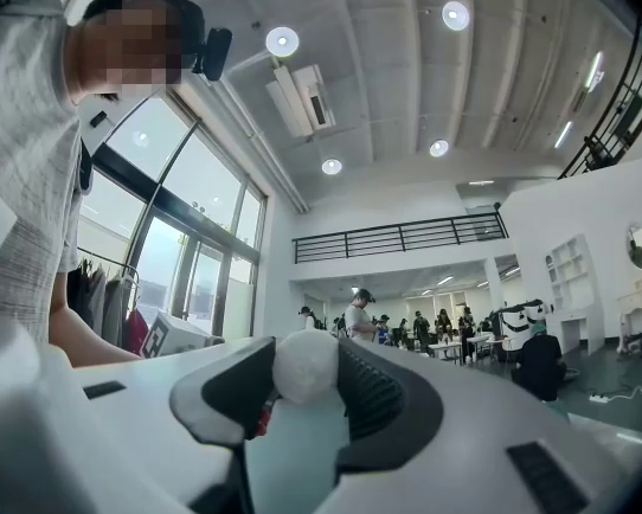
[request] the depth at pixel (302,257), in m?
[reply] I'd say 5.27 m.
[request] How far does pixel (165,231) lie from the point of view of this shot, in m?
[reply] 2.03 m, roughly.
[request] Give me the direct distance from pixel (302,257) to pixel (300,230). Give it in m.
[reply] Roughly 0.92 m.
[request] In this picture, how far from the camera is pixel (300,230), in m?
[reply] Somewhere near 5.58 m.
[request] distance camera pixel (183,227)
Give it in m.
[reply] About 2.30 m.
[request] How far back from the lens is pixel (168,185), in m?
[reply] Estimated at 2.06 m.
